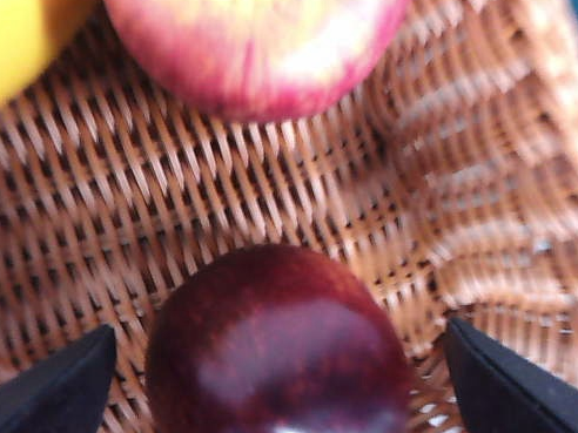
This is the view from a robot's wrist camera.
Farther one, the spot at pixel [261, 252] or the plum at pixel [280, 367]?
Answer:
spot at pixel [261, 252]
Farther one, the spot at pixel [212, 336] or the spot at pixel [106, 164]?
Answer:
spot at pixel [106, 164]
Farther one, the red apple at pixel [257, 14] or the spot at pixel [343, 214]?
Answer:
spot at pixel [343, 214]
